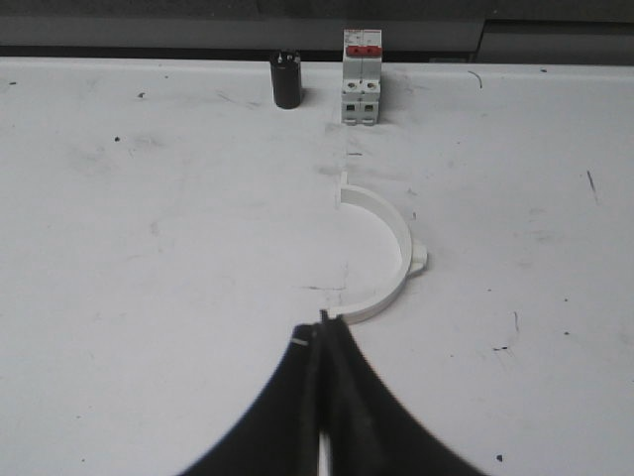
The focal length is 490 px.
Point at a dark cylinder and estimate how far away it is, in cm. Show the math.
Pixel: (284, 61)
Endpoints: (284, 50), (288, 108)
Apparent size = √((288 - 284)² + (108 - 50)²) = 58 px
Physical size ≈ 5.6 cm
Distance from the camera = focal length · physical size / apparent size = 490 · 5.6 / 58 = 47.3 cm
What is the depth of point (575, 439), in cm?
31.7
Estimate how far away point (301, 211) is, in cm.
42.7
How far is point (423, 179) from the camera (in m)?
0.44
